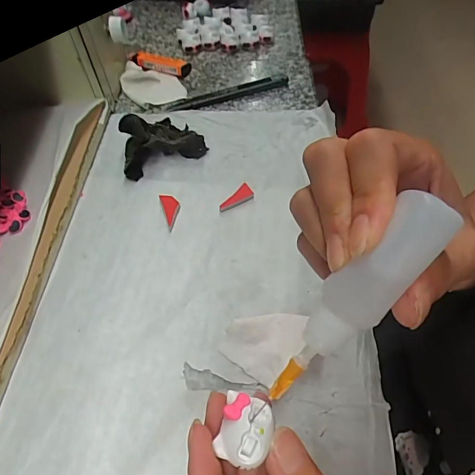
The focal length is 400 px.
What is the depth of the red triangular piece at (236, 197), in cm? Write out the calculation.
Edges: (220, 212), (250, 188)
Real size parallel to the image plane ≈ 3.4 cm
Apparent size = √((250 - 220)² + (212 - 188)²) = 38 px
Depth = focal length · real size / apparent size = 400 · 3.4 / 38 = 35.8 cm
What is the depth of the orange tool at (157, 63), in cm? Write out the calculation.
Edges: (131, 56), (190, 70)
Real size parallel to the image plane ≈ 7.6 cm
Apparent size = √((190 - 131)² + (70 - 56)²) = 61 px
Depth = focal length · real size / apparent size = 400 · 7.6 / 61 = 49.8 cm
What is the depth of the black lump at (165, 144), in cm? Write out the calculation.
Edges: (125, 148), (208, 148)
Real size parallel to the image plane ≈ 8.1 cm
Apparent size = 208 - 125 = 83 px
Depth = focal length · real size / apparent size = 400 · 8.1 / 83 = 39.0 cm
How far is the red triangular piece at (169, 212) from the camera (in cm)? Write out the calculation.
Edges: (159, 195), (171, 230)
Real size parallel to the image plane ≈ 3.3 cm
Apparent size = √((171 - 159)² + (230 - 195)²) = 37 px
Depth = focal length · real size / apparent size = 400 · 3.3 / 37 = 35.7 cm
